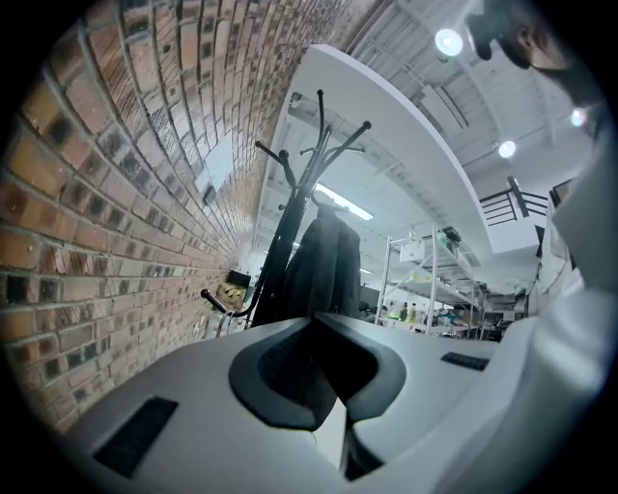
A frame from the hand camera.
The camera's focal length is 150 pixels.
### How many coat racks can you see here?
There is one coat rack.

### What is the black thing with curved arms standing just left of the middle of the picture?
A coat rack

### Compute the norm of the vector from the spot located at (326, 271) to pixel (276, 284). Tell me briefly.
It's about 12.8 centimeters.

### Which of these is closer to the viewer: the spot located at (326, 271) or pixel (206, 186)? Tell me briefly.
The spot located at (326, 271) is closer to the camera.

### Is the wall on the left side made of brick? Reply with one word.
Yes

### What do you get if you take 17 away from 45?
Twenty-eight

